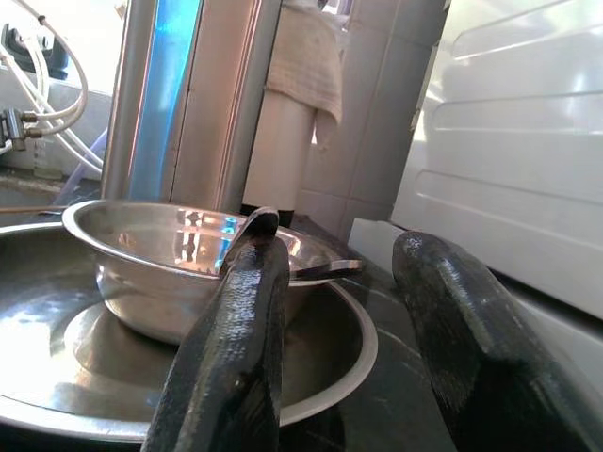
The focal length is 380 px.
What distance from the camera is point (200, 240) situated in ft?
0.820

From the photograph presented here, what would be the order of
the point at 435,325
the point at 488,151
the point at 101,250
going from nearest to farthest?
the point at 435,325 < the point at 101,250 < the point at 488,151

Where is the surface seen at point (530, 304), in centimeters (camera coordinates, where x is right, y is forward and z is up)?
(19.9, 31.6, -7.2)

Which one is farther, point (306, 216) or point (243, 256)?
point (306, 216)

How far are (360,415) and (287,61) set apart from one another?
39.1 cm

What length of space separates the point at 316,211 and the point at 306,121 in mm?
225

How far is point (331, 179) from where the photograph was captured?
0.658m

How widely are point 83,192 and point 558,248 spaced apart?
0.493 meters

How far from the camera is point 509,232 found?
34.7cm

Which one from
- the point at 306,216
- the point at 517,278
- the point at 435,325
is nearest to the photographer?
the point at 435,325

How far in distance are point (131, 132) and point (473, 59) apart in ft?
1.246

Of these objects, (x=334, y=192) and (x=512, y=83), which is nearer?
(x=512, y=83)

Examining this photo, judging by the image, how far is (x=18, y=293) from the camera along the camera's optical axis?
0.575 feet

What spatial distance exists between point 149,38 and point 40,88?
328mm

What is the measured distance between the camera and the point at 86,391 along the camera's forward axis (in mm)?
139

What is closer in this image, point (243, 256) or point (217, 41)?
point (243, 256)

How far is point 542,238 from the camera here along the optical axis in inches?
12.51

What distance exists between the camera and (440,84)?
18.53 inches

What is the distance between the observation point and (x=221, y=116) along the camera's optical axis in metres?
0.278

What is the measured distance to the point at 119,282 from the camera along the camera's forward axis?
0.526 ft

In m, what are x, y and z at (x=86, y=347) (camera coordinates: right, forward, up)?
(-0.096, 0.163, -0.056)

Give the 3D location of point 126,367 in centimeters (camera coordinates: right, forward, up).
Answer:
(-7.5, 15.7, -6.3)

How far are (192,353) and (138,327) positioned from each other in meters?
0.131
